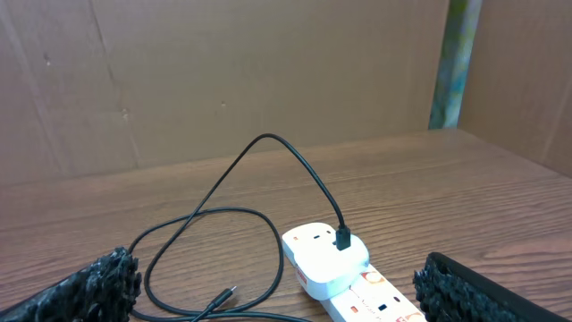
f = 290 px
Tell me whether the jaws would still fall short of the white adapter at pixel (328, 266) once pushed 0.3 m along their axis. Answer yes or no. no
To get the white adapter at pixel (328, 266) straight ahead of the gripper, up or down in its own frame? down
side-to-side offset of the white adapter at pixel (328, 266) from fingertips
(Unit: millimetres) 40 to the right
